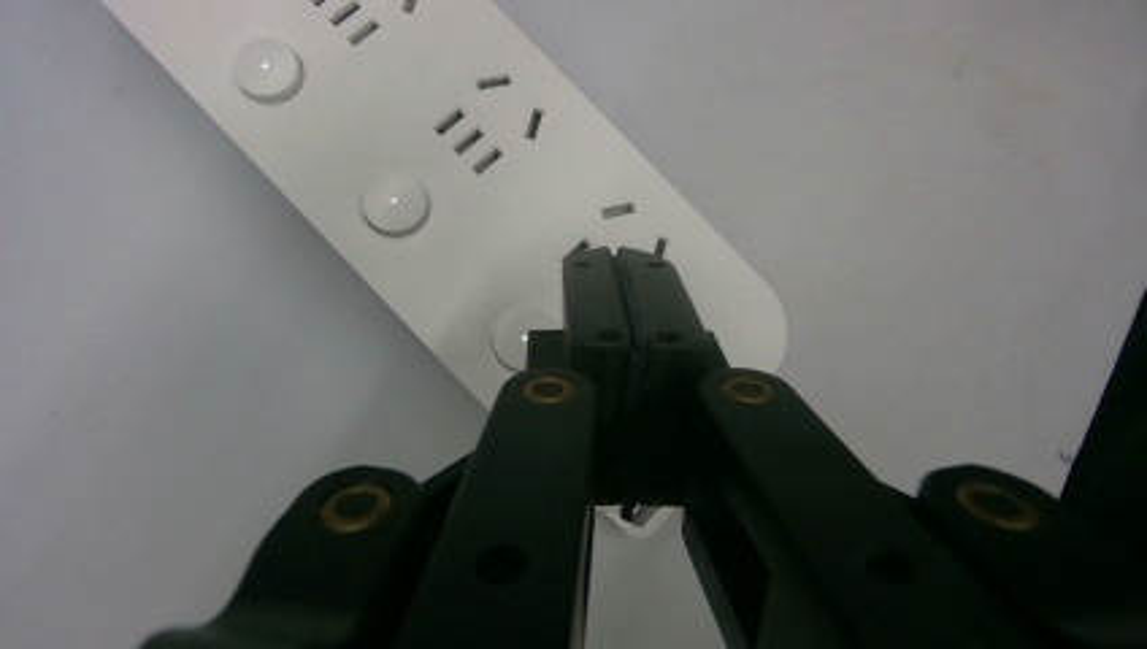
is the round white button near [269, 66] thinner than 3 centimeters across
1. No 2. Yes

2.

How far away from the viewer does the power strip near [455, 169] sit?
1. 13.5 centimeters 2. 19.9 centimeters

1.

